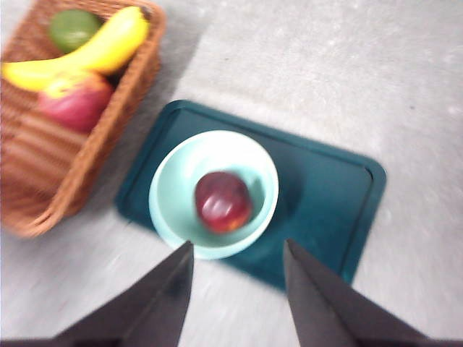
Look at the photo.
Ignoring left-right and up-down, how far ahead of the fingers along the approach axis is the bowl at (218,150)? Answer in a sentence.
Measured along the approach axis, the fingertips are short of the bowl at (218,150) by 22.1 cm.
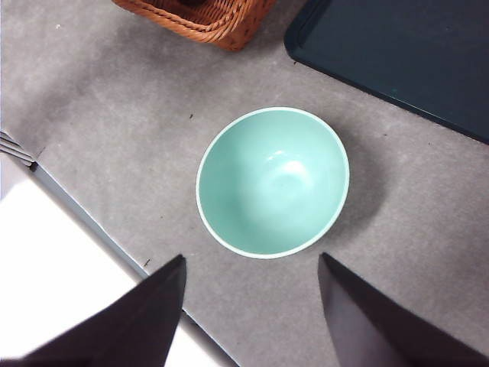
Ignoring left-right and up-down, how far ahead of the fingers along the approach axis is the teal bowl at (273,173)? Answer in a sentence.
Measured along the approach axis, the fingertips are short of the teal bowl by 19.1 cm.
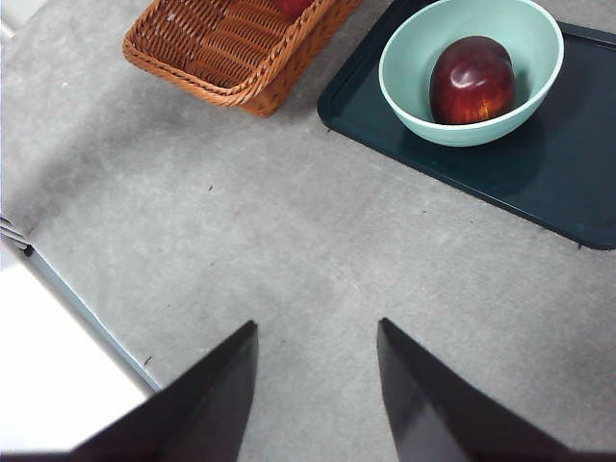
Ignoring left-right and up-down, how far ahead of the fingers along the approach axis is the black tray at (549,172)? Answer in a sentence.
Measured along the approach axis, the fingertips are short of the black tray by 19.5 cm.
